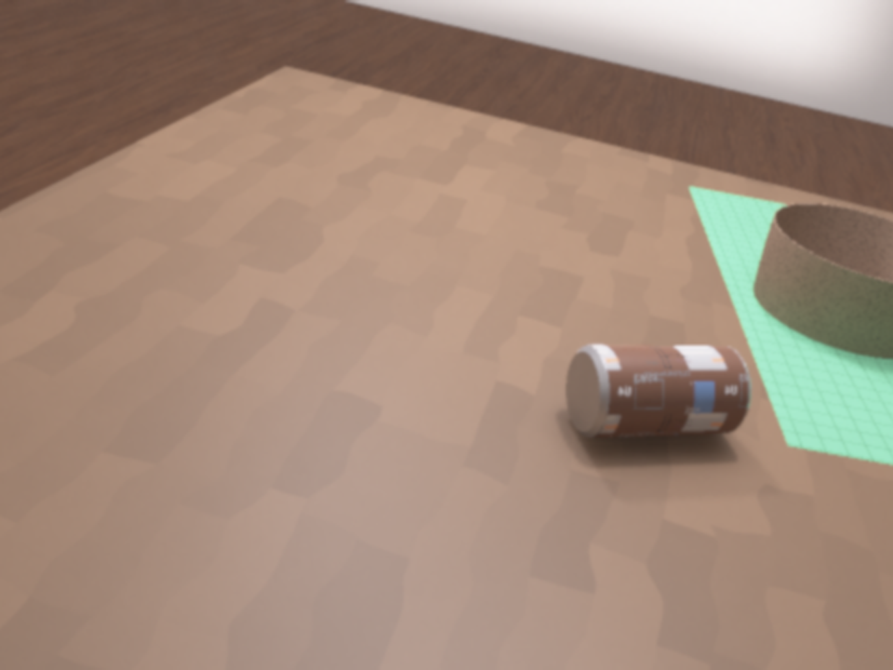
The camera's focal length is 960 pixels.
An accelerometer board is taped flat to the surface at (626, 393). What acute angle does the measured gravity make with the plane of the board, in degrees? 31°.
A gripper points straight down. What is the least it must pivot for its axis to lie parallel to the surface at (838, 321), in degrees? 3°.
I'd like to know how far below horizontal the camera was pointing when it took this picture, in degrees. 29°.
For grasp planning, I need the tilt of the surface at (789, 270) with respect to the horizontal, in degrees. 88°.
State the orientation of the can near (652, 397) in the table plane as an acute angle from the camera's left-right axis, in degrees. 15°.
